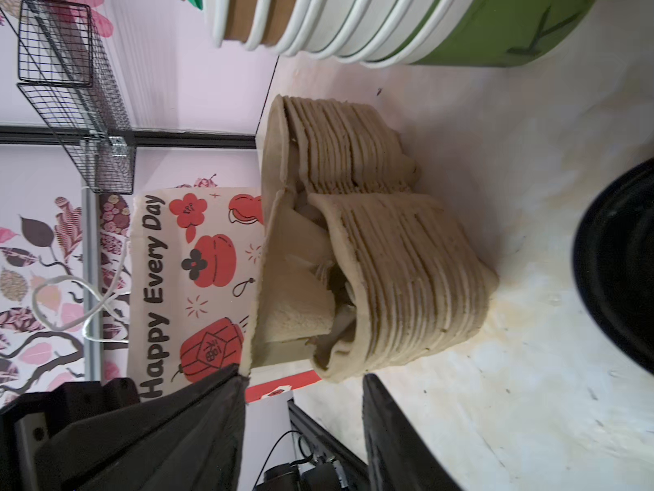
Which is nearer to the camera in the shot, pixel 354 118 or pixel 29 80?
pixel 354 118

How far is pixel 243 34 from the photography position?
0.325 feet

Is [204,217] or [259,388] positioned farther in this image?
[204,217]

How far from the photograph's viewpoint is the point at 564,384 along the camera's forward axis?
0.18 m

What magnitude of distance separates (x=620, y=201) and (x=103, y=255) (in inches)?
33.96

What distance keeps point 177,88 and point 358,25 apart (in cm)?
71.5

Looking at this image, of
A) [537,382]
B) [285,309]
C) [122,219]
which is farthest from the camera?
[122,219]

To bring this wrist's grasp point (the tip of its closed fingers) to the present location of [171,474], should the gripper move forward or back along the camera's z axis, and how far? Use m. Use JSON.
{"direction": "back", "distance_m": 0.039}

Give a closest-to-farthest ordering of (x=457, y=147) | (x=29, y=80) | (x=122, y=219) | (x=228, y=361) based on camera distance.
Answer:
(x=457, y=147) → (x=228, y=361) → (x=29, y=80) → (x=122, y=219)

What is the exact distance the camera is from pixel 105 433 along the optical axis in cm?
11.4

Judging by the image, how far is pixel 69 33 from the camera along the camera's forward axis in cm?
45.0

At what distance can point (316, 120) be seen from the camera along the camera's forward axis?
0.21 meters

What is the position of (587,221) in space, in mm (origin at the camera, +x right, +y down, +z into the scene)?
(120, -10, 139)

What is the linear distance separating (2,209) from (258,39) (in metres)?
0.88

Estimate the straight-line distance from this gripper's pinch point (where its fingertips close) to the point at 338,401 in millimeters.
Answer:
429

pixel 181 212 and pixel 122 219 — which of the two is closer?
pixel 181 212

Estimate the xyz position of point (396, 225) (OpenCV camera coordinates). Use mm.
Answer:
(42, -12, 173)

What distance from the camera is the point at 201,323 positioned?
0.27m

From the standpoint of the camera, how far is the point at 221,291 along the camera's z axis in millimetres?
278

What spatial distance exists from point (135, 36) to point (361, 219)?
0.65m

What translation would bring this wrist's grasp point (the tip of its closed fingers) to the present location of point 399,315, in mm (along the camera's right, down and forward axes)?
(46, -13, 54)

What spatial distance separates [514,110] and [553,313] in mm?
123

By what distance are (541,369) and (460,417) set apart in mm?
91

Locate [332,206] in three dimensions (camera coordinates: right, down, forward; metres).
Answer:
(0.003, -0.022, 0.165)

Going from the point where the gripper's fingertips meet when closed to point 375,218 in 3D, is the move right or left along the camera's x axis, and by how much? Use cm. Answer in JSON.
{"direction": "right", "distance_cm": 3.7}

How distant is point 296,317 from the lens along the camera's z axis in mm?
141

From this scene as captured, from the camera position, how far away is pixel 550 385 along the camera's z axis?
0.19 metres
